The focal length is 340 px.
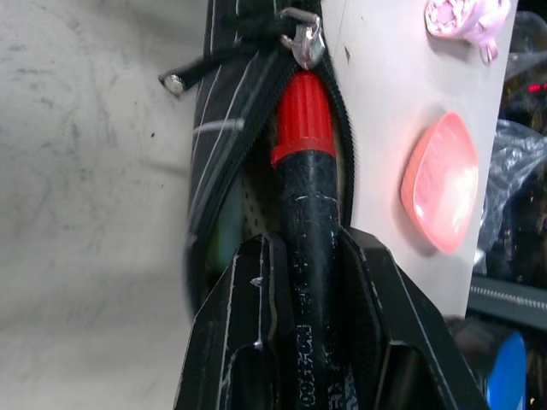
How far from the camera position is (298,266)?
8.4 centimetres

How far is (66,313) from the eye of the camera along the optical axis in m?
0.16

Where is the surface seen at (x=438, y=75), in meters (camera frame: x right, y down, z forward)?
(0.202, -0.156, 0.402)

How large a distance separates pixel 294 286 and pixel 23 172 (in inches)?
5.44

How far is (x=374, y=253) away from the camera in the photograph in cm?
7.9

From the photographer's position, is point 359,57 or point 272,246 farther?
point 359,57

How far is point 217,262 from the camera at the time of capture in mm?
109

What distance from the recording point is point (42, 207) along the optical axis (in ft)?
0.51

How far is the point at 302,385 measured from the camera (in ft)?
0.24

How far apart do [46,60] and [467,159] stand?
424 millimetres

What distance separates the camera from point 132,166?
0.594 ft

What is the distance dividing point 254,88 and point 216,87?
1.8 centimetres

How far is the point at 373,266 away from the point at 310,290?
17mm

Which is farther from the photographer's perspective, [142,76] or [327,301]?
[142,76]

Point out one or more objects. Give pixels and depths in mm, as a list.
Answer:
- red marker [303,161]: 93 mm

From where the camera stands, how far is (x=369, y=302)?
0.07m

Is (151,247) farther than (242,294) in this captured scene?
Yes

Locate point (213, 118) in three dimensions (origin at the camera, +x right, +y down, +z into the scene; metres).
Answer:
(-0.018, -0.028, 0.109)
